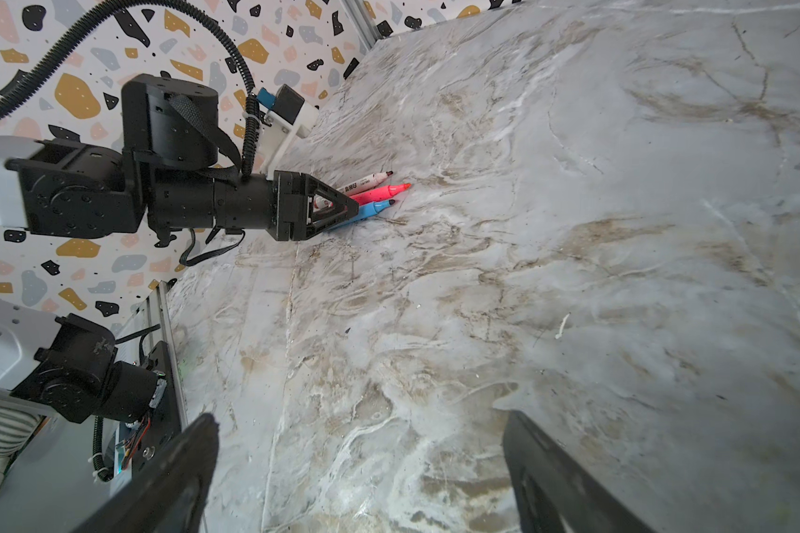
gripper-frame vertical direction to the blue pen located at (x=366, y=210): down
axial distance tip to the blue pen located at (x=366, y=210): 12.2 in
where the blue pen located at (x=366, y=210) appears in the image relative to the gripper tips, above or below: above
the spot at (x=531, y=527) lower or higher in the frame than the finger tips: lower
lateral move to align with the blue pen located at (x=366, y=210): 0.4 in right
